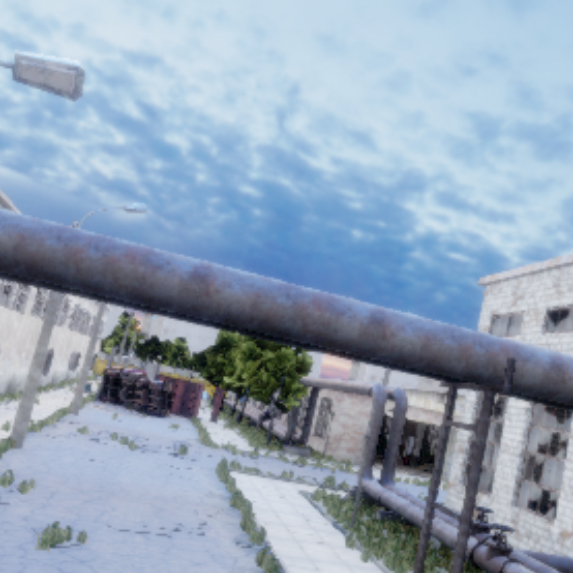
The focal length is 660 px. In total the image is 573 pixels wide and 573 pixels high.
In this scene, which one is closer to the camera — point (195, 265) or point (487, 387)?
point (195, 265)

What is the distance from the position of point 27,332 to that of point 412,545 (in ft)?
108

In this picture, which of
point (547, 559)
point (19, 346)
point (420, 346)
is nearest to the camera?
point (420, 346)

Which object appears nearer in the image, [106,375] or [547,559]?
[547,559]

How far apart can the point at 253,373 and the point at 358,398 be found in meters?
8.37

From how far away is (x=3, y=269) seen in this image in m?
6.50

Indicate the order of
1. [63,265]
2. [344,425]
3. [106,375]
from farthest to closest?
[106,375], [344,425], [63,265]

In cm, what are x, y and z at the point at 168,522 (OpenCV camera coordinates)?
(-318, 666, 1861)

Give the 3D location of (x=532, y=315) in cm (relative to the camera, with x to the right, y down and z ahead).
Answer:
(1001, 126, 2571)

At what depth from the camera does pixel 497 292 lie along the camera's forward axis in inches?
1151

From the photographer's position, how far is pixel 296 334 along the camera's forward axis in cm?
683

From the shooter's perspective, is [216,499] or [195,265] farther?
[216,499]

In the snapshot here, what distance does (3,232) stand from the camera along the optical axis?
6.36 m

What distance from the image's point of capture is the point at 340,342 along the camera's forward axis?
688cm

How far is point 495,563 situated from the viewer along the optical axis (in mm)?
15942

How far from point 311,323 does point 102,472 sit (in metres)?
19.8

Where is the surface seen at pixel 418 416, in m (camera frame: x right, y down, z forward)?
(10.14, 9.97, 48.44)

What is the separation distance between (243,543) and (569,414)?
1943cm

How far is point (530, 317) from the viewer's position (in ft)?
84.7

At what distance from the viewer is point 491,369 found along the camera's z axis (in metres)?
7.08

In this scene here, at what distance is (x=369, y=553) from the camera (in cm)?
1877

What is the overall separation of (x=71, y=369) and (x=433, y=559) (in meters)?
57.0

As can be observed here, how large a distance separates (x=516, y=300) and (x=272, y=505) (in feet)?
43.0
